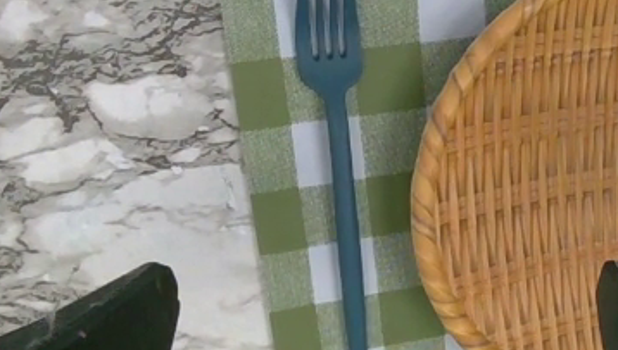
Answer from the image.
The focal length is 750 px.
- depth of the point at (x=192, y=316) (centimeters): 29.3
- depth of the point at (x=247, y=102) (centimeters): 27.0
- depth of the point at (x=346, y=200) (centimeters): 27.7
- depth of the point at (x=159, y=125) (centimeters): 27.2
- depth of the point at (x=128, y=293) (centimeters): 12.9
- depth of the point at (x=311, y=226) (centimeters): 28.4
